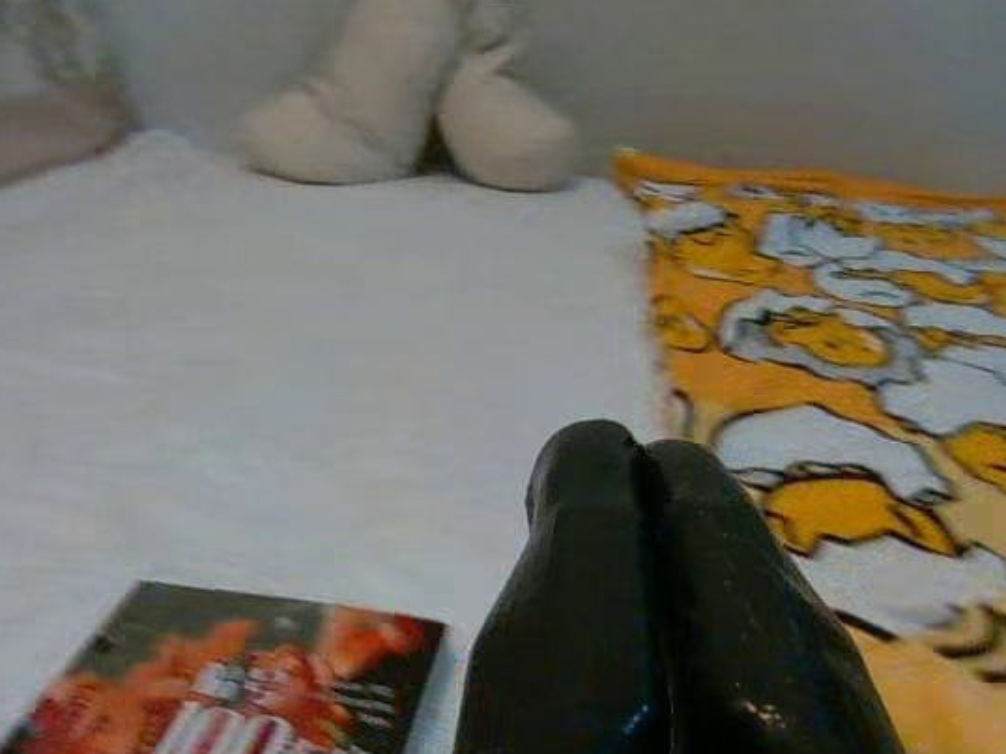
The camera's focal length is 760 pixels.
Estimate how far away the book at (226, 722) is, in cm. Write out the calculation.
Physical size ≈ 14.2 cm
Edges: (21, 722), (412, 722)
Apparent size = 412 - 21 = 391 px
Depth = focal length × physical size / apparent size = 760 × 14.2 / 391 = 27.6 cm
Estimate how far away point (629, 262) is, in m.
0.843
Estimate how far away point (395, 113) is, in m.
1.047
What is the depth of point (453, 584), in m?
0.378
